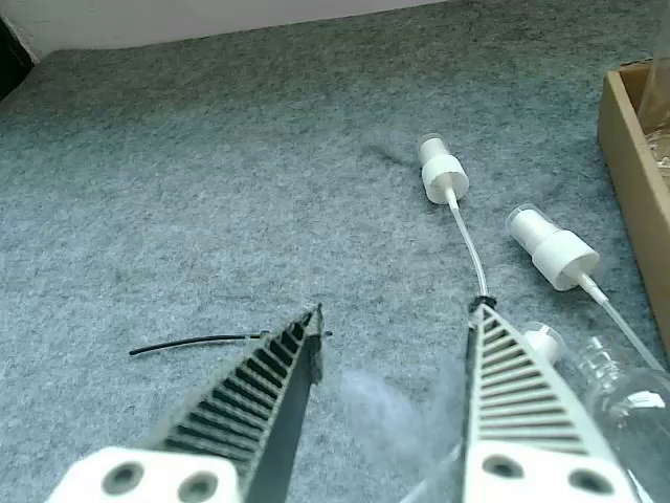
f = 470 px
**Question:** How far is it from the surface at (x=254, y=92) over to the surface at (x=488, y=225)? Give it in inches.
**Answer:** Close to 8.9 inches.

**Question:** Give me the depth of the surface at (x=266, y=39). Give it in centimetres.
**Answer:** Roughly 42.6 centimetres.

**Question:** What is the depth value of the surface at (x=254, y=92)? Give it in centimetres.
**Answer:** It's about 37.7 centimetres away.

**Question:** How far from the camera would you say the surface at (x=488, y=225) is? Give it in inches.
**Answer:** Roughly 9.7 inches from the viewpoint.

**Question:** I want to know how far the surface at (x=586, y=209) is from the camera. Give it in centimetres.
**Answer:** 23.8 centimetres.

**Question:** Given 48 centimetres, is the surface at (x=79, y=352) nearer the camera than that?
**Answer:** yep

